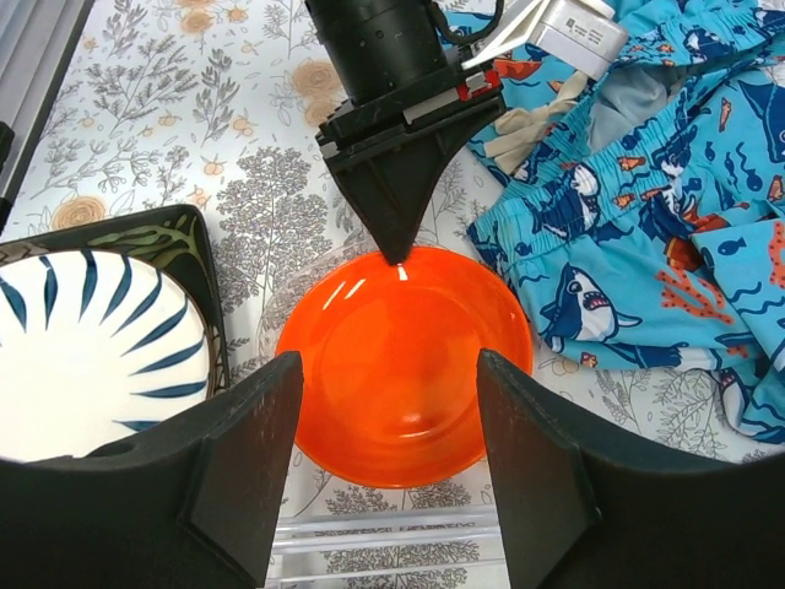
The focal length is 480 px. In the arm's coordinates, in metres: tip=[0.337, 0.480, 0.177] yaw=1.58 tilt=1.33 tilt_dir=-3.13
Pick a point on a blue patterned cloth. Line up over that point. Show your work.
Blue patterned cloth: at (635, 248)
Where the gripper would land: (392, 440)
Gap right in the image ≈ 0.147 m
Gap up in the image ≈ 0.107 m
Image right, in the arm's axes = (cos(yaw), sin(yaw)) = (cos(1.58), sin(1.58)) = (-0.009, 1.000)
Image up, in the arm's axes = (-sin(yaw), cos(yaw)) = (-1.000, -0.009)
Move = gap right × image right + gap up × image up = 0.147 × (-0.009, 1.000) + 0.107 × (-1.000, -0.009) = (-0.108, 0.146) m
Target = tip + move = (0.337, 0.480) + (-0.108, 0.146) = (0.229, 0.626) m
Distance to move = √((-0.108)² + 0.146²) = 0.182 m
Lined up already (within 0.02 m)? 0.182 ≥ 0.02, so no
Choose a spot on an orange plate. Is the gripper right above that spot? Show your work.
Orange plate: at (388, 338)
Where the gripper would land: (392, 440)
Gap right in the image ≈ -0.002 m
Gap up in the image ≈ 0.062 m
Image right, in the arm's axes = (cos(yaw), sin(yaw)) = (cos(1.58), sin(1.58)) = (-0.009, 1.000)
Image up, in the arm's axes = (-sin(yaw), cos(yaw)) = (-1.000, -0.009)
Move = gap right × image right + gap up × image up = -0.002 × (-0.009, 1.000) + 0.062 × (-1.000, -0.009) = (-0.062, -0.003) m
Target = tip + move = (0.337, 0.480) + (-0.062, -0.003) = (0.275, 0.477) m
Distance to move = √((-0.062)² + (-0.003)²) = 0.062 m
Lined up (within 0.02 m)? 0.062 ≥ 0.02, so no
